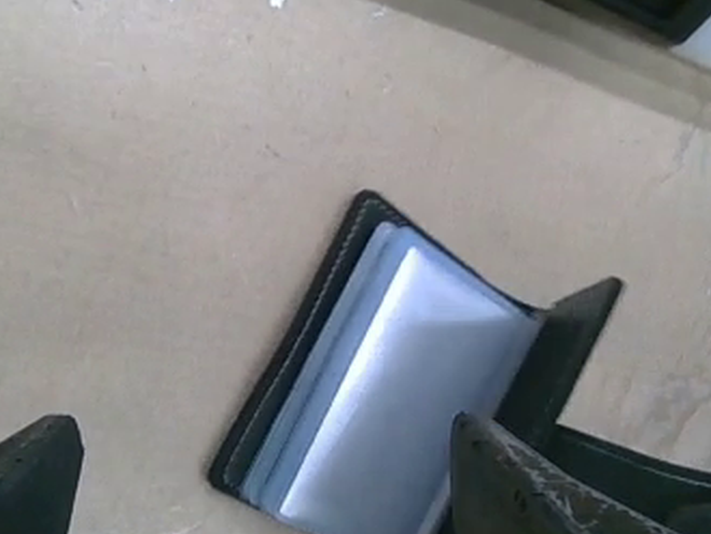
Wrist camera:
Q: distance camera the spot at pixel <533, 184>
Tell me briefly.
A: Estimated at 30.9 centimeters.
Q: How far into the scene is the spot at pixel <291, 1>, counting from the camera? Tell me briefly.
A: Its depth is about 25.7 centimeters.
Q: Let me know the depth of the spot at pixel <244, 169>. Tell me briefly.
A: It's about 25.0 centimeters away.
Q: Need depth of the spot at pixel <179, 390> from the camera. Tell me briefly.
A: I'd say 24.1 centimeters.
